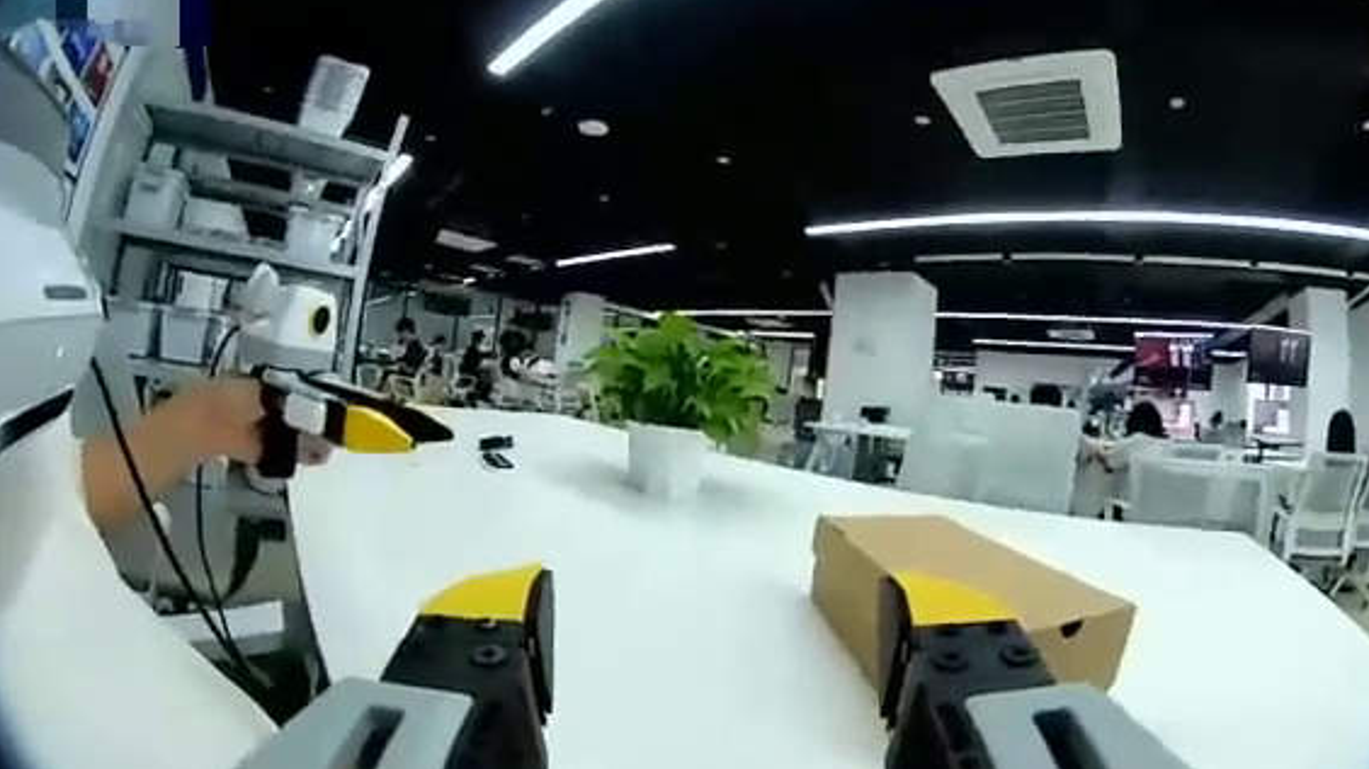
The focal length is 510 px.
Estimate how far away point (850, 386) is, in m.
4.991
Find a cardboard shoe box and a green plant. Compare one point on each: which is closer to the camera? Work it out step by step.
Cardboard shoe box: pixel (1076, 622), depth ≈ 21.5 cm
Green plant: pixel (666, 374), depth ≈ 86.9 cm
Comparison: 21.5 < 86.9
Closer to the camera: cardboard shoe box
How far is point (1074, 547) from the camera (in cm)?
64.1
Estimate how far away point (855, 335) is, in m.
5.098
